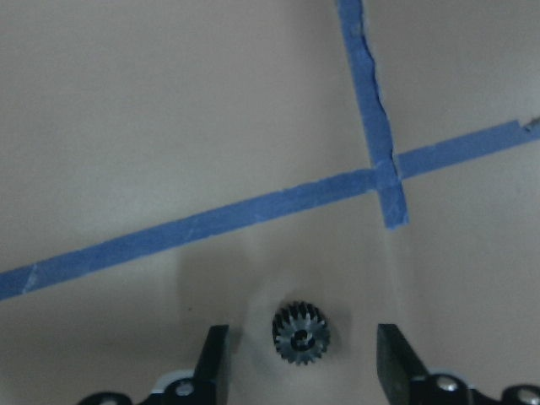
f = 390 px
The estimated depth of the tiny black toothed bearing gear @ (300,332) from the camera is 153 mm.
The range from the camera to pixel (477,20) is 143 mm.
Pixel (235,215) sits 149 mm from the camera.
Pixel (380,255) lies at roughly 156 mm from the camera.
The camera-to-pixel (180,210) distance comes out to 147 mm.
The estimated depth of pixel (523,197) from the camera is 157 mm.
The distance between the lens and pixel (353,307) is 159 mm.
